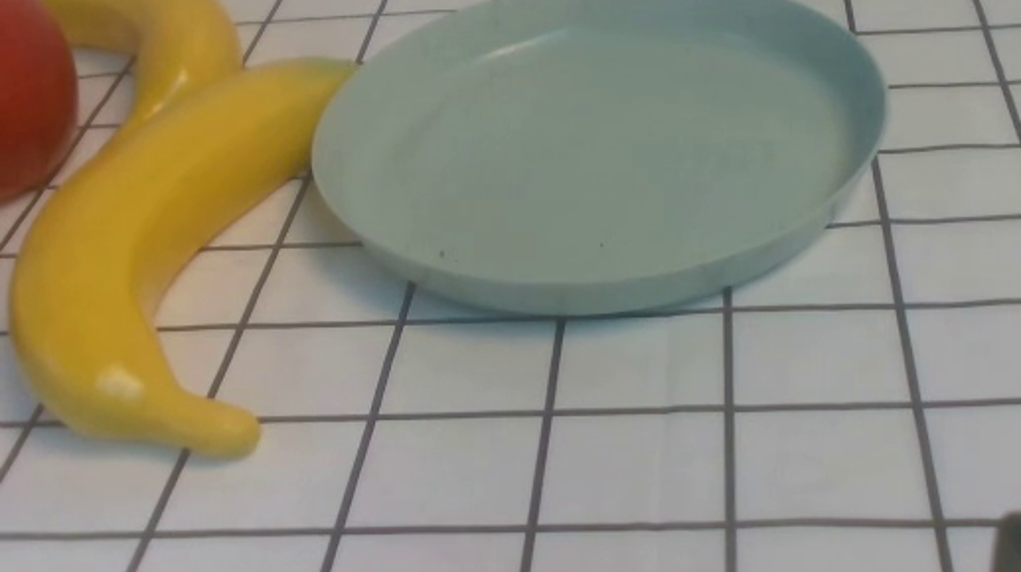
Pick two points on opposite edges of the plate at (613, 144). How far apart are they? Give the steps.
Real size ~ 18.1 cm
Edges: (312, 164), (882, 130)
Size in pixels = sqrt((882 - 312)**2 + (164 - 130)**2) = 571 px
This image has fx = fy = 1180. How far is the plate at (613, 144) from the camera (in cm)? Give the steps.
Distance from the camera = focal length * real size / size in pixels = 1180 * 18.1 / 571 = 37.4 cm
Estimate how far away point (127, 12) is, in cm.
45.2
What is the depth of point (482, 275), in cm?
33.3
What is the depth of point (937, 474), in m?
0.293
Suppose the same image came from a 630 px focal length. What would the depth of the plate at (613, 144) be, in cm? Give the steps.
Distance from the camera = focal length * real size / size in pixels = 630 * 18.1 / 571 = 20.0 cm
